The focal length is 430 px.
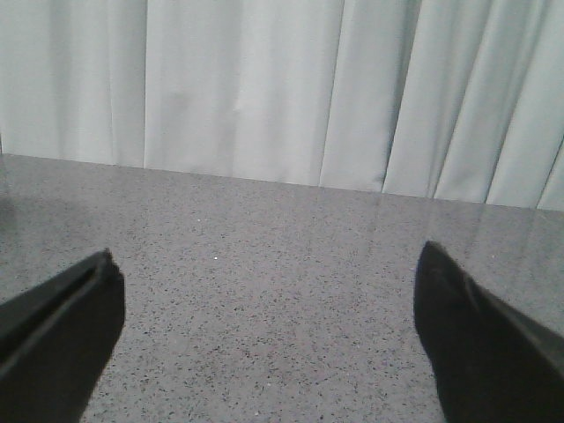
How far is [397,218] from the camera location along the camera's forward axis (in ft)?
2.27

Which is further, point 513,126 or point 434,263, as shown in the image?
point 513,126

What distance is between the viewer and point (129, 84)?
73.3 centimetres

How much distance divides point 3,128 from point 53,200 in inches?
10.07

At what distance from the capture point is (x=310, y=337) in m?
0.42

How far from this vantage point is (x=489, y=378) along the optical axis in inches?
3.01

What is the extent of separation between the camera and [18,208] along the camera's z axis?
60.0 cm

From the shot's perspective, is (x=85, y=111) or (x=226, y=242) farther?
(x=85, y=111)

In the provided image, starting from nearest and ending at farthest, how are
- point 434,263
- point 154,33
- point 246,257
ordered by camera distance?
1. point 434,263
2. point 246,257
3. point 154,33

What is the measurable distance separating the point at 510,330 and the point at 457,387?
0.02m

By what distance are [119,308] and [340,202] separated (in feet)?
2.12

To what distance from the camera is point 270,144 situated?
0.77 meters

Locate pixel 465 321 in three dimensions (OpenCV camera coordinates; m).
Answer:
(0.036, 0.025, 0.085)

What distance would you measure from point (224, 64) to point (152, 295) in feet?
1.37

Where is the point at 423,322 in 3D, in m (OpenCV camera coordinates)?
(0.033, 0.030, 0.101)

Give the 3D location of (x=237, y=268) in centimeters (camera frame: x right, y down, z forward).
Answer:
(-5.4, 9.1, 51.3)

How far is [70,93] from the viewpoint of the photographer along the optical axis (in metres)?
0.75

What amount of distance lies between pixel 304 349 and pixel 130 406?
153mm

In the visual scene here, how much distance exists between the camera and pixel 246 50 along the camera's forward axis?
0.71m

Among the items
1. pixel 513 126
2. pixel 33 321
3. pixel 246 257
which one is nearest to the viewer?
pixel 33 321

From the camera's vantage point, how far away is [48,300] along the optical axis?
7.5 centimetres

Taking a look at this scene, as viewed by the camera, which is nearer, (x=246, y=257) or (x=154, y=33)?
(x=246, y=257)

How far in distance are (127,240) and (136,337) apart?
0.600 ft
